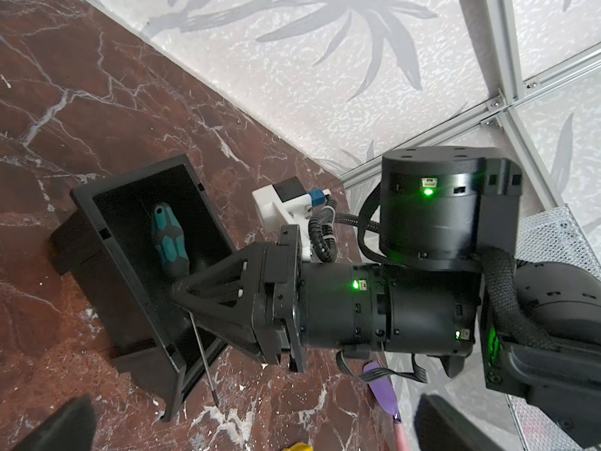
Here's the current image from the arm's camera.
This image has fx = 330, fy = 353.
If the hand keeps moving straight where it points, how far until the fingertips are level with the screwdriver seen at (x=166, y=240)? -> about 8.6 in
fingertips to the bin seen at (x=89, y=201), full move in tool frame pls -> left by 4.4 in; up by 0.0 in; forward by 6.0 in
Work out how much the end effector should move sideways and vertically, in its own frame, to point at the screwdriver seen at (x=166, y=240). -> left by 3.2 in; down by 2.5 in
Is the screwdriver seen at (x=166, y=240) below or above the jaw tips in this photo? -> above
